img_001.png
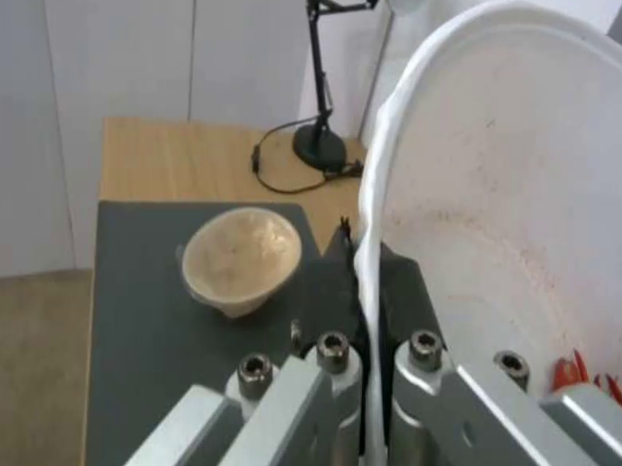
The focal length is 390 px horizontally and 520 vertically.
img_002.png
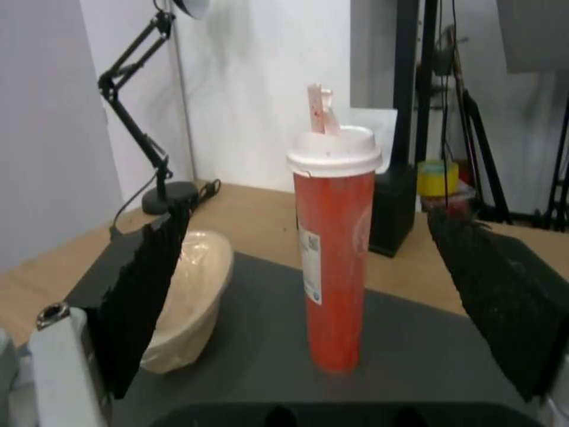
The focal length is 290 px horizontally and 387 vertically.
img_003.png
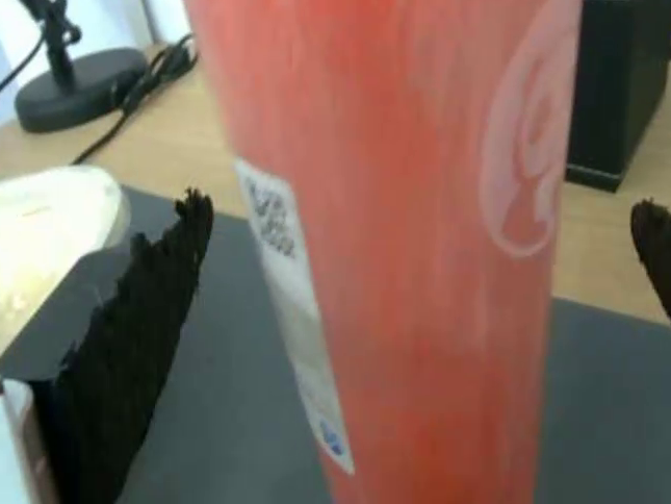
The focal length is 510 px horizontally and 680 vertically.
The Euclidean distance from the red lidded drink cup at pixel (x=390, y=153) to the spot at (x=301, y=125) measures 1.3 centimetres.
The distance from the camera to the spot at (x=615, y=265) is 24.5 centimetres.
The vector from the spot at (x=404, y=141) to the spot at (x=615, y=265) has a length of 22.0 centimetres.
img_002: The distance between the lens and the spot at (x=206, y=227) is 64.0 centimetres.
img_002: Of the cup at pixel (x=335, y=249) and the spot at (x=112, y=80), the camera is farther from the spot at (x=112, y=80).
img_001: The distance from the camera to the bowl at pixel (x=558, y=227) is 19.8 centimetres.
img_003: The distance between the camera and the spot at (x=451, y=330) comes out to 9.0 centimetres.
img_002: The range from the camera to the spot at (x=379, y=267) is 46.7 centimetres.
